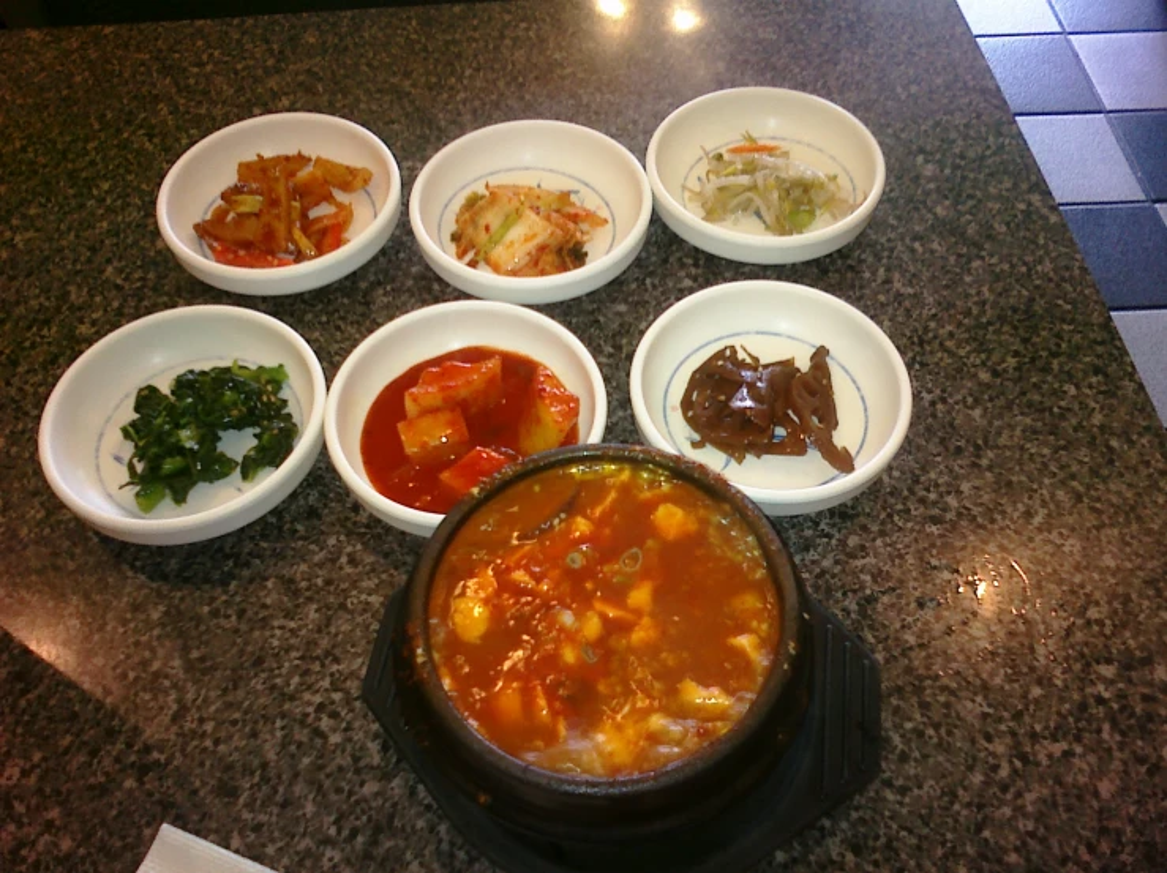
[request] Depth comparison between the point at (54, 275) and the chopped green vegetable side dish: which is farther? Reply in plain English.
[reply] The point at (54, 275), by depth.
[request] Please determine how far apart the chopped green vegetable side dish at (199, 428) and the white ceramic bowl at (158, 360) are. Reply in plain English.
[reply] About 54 millimetres apart.
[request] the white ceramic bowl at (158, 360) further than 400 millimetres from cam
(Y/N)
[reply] Y.
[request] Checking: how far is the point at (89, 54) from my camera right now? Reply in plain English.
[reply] Depth: 637 millimetres.
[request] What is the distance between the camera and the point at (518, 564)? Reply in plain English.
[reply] Approximately 374 millimetres.
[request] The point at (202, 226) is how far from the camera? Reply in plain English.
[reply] I'd estimate 541 millimetres.
